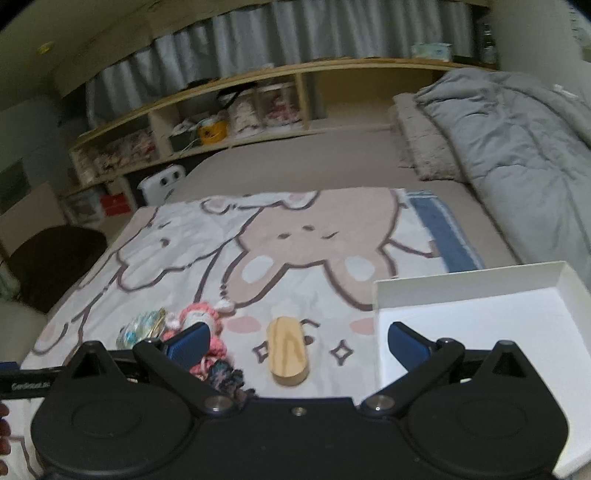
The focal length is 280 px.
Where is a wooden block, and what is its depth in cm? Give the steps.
Location: (288, 351)
Opposite edges: (267, 354), (306, 348)
Apparent size = √((306 − 267)² + (354 − 348)²) = 39 px
True size ≈ 4.7 cm
Distance = focal length × true size / apparent size = 280 × 4.7 / 39 = 33.7 cm
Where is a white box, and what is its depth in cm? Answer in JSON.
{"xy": [480, 295], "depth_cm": 32.3}
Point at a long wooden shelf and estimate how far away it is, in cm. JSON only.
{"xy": [259, 107], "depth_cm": 110.5}
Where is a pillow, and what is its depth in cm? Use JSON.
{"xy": [421, 137], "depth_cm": 70.5}
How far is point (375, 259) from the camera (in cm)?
43.8
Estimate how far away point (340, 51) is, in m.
1.066
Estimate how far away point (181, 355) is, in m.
0.097
